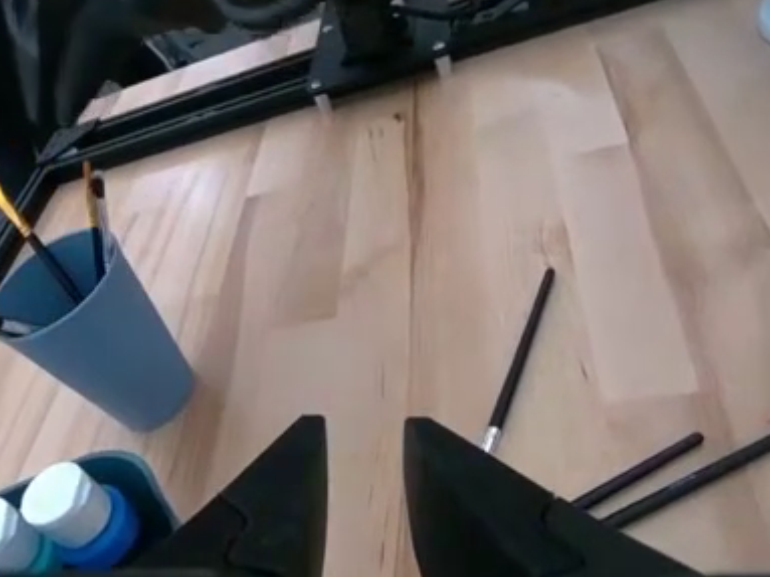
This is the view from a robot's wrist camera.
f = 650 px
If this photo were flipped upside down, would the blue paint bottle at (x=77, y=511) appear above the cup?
yes
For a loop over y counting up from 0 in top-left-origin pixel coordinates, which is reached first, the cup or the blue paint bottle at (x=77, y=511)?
the cup
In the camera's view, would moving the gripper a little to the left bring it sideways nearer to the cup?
yes
